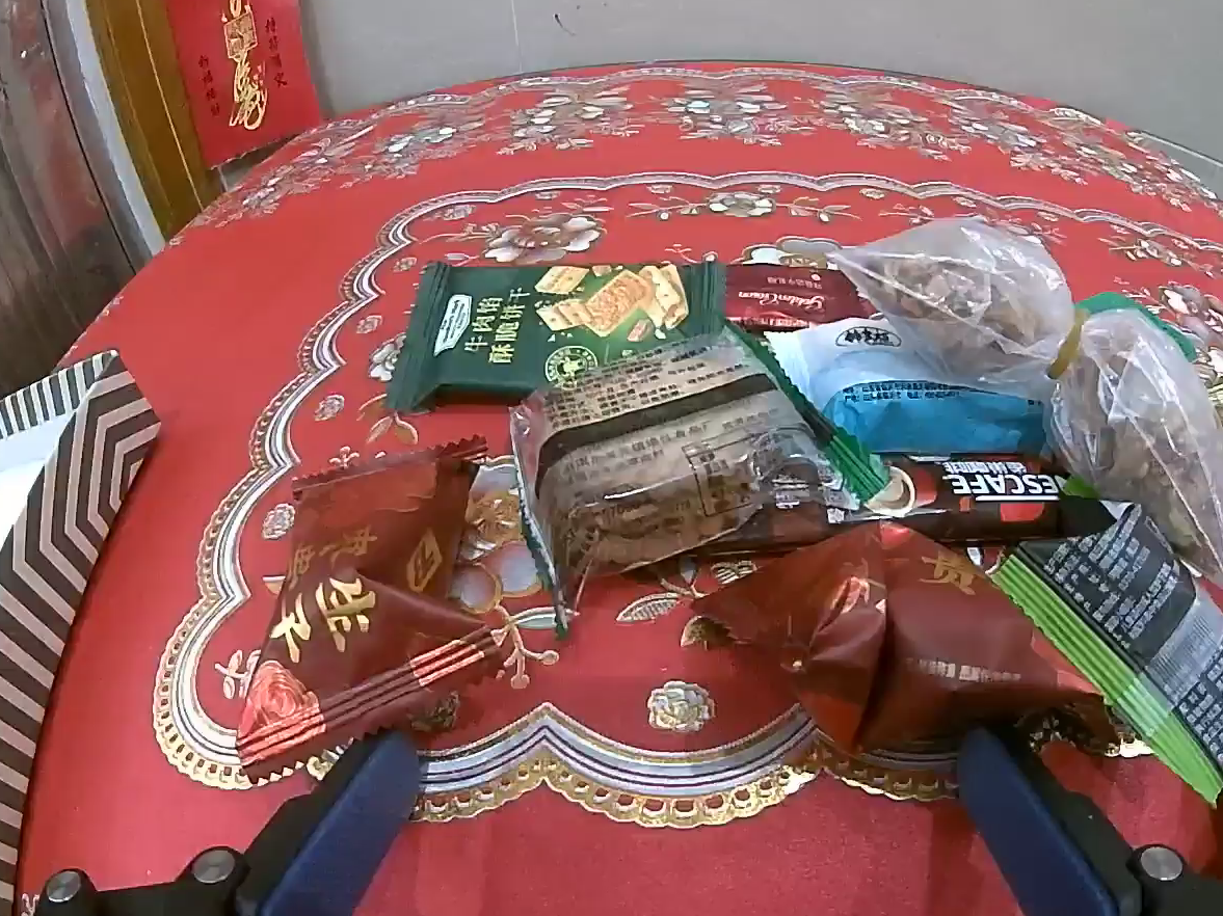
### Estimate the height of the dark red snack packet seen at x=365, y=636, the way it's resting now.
It's 3.1 cm tall.

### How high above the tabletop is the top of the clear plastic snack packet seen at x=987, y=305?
It reaches 5.6 cm.

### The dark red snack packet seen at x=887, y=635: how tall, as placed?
Its top is 3.2 cm up.

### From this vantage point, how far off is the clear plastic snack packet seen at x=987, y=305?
11.9 cm, roughly.

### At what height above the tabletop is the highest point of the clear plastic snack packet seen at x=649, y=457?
It reaches 3.0 cm.

